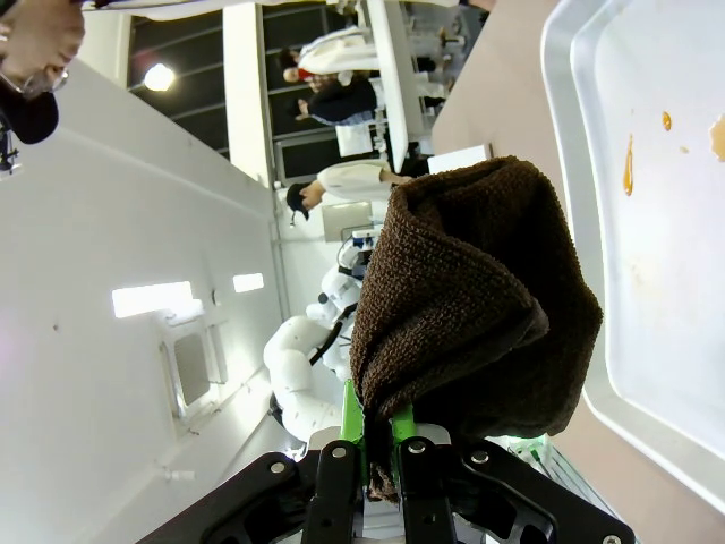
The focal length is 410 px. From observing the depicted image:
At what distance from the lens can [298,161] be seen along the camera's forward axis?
5624mm

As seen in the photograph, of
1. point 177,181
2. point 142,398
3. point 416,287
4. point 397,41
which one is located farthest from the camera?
point 177,181

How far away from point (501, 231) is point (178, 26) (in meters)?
6.644

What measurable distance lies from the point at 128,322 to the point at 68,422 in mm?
839

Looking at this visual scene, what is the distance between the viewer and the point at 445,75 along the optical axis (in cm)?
347.1

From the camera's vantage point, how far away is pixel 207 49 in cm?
500.9

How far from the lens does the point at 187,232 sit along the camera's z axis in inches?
130.39

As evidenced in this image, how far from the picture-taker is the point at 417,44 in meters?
3.200

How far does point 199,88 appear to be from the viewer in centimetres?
506.3

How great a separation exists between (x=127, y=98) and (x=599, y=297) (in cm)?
316.5

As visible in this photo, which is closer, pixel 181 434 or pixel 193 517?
pixel 193 517

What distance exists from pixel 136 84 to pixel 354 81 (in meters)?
3.111

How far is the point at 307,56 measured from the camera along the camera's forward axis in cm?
337.8

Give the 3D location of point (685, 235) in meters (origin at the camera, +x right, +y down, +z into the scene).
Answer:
(0.215, -0.030, 0.213)

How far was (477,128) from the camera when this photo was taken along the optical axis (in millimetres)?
659

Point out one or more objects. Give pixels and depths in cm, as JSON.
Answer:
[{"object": "cloth", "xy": [476, 307], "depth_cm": 11.0}]

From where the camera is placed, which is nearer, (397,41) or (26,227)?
(26,227)

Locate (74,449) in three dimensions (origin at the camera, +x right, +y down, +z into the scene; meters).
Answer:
(-1.408, 0.830, 1.560)
